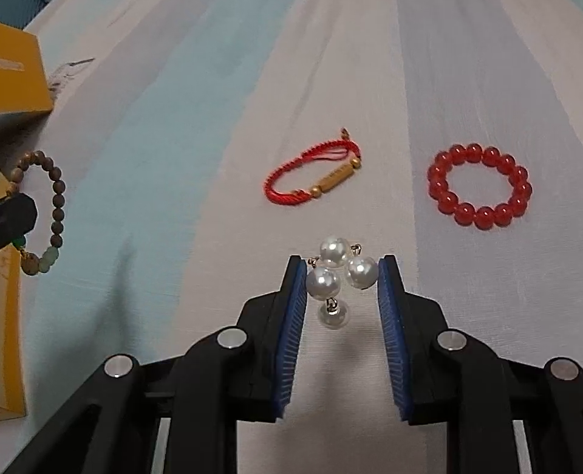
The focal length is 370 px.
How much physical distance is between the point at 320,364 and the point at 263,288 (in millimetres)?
59

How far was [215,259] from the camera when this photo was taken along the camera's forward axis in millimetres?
250

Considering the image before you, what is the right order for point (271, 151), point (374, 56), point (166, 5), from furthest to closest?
point (166, 5), point (374, 56), point (271, 151)

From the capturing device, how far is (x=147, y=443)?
67 millimetres

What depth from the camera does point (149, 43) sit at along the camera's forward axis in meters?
0.474

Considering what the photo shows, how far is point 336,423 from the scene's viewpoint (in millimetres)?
184

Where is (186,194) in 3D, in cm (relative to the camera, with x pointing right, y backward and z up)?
(-8.4, -28.6, 3.1)

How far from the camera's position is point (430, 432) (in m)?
0.169

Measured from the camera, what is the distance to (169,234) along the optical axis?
269mm

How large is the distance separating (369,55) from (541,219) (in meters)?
0.241

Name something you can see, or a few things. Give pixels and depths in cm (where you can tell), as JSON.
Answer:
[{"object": "open box", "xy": [0, 333]}, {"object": "red bead bracelet", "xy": [480, 186]}, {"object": "red cord bracelet", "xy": [315, 173]}, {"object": "striped bed sheet", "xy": [458, 36], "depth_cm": 34.2}]

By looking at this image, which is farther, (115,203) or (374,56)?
(374,56)

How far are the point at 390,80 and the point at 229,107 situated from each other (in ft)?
0.509

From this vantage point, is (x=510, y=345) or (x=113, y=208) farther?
(x=113, y=208)

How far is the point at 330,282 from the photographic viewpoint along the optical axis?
0.121 m

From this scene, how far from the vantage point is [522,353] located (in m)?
0.176

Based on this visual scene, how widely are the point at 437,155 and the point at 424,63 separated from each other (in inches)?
5.33

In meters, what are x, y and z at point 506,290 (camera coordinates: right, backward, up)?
(0.126, -0.196, -0.036)
